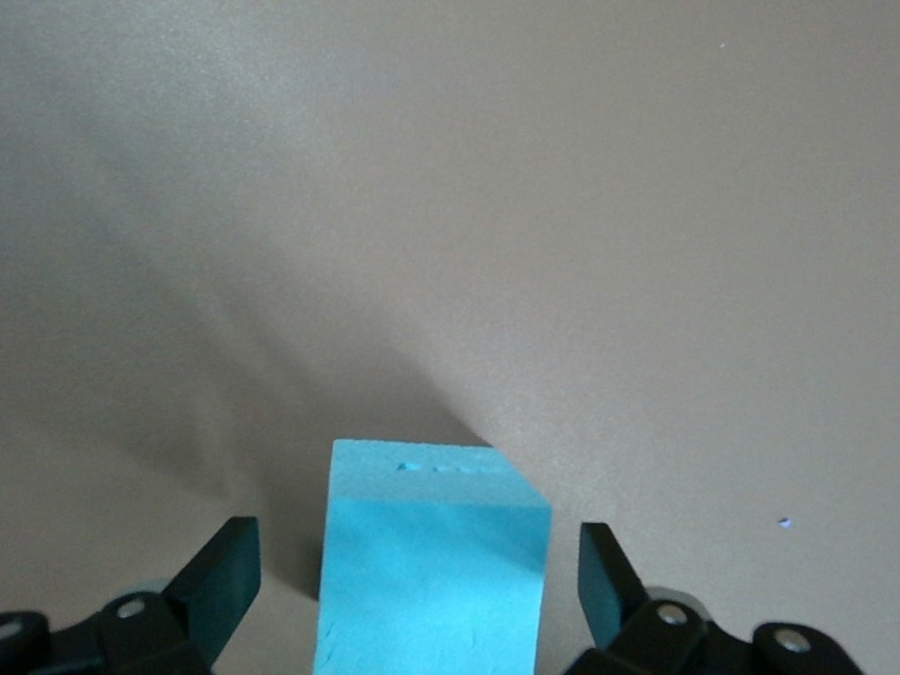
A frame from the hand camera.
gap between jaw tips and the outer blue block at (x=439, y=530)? 4.1 cm
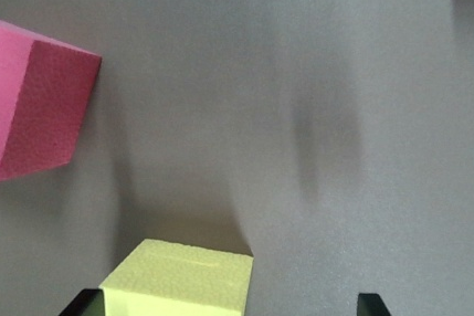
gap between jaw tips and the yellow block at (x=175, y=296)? 2.4 cm
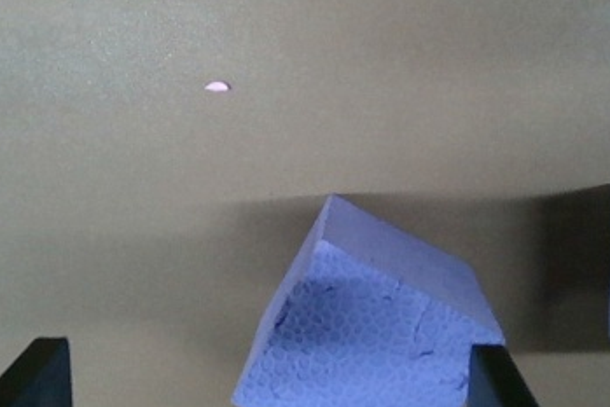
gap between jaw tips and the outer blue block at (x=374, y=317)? 4.3 cm
